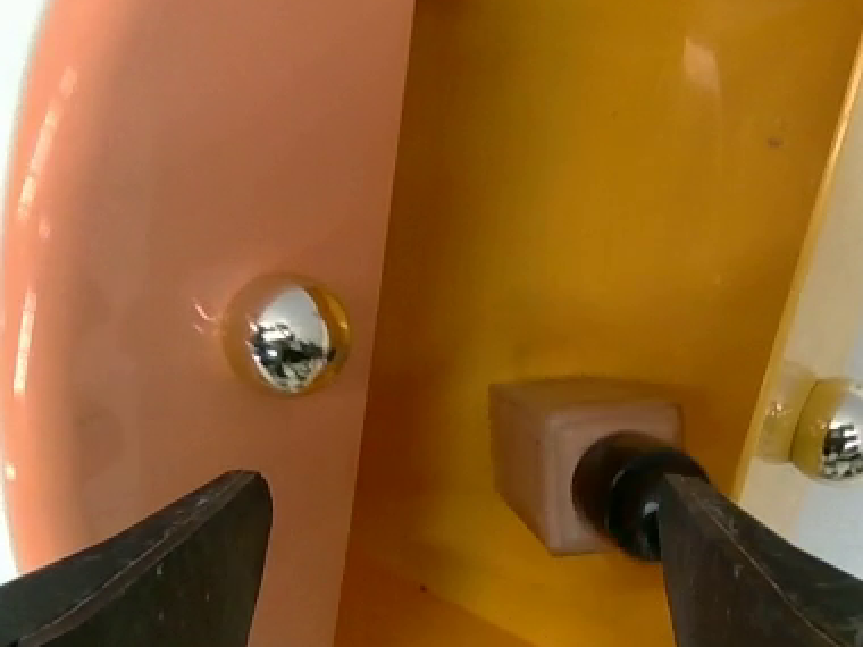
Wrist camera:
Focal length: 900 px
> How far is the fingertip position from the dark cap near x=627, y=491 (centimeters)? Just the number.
4.2
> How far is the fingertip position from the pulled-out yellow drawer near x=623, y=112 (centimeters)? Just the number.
13.4
